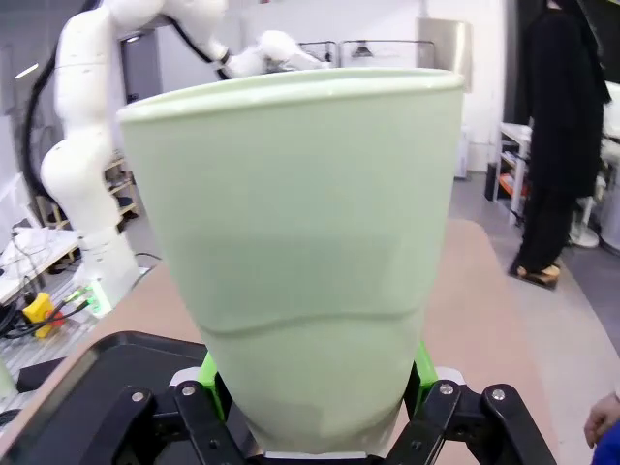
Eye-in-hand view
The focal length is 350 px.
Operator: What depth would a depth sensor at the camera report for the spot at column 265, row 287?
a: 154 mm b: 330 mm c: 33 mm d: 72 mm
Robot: d: 72 mm
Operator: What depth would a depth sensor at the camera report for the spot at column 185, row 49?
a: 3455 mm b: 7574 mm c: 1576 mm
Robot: a: 3455 mm
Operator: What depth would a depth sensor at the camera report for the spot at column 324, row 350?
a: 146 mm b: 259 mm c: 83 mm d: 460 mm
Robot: c: 83 mm
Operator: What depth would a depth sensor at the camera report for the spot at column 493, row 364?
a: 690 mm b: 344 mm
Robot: b: 344 mm
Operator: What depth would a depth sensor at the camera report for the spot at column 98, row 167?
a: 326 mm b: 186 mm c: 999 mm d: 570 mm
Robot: d: 570 mm
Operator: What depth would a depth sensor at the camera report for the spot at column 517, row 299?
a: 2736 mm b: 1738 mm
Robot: b: 1738 mm
